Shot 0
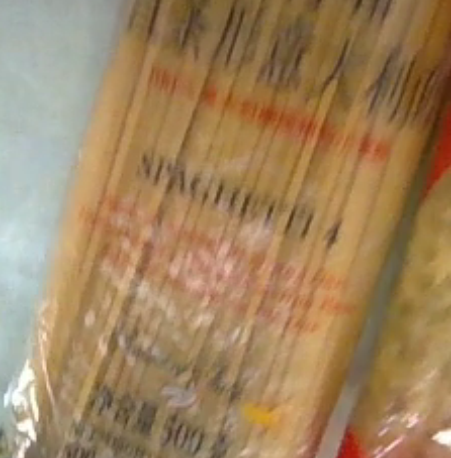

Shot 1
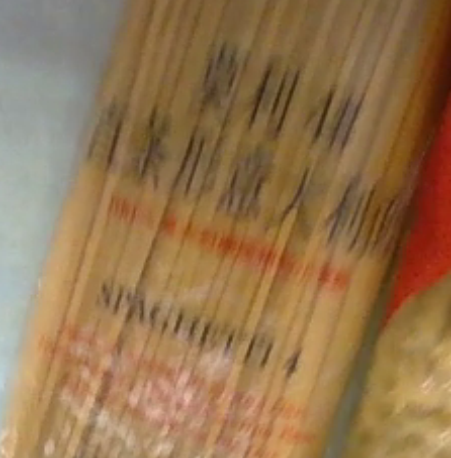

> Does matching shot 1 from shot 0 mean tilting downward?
No.
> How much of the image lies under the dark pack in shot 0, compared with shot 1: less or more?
More.
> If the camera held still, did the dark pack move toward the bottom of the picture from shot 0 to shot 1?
Yes.
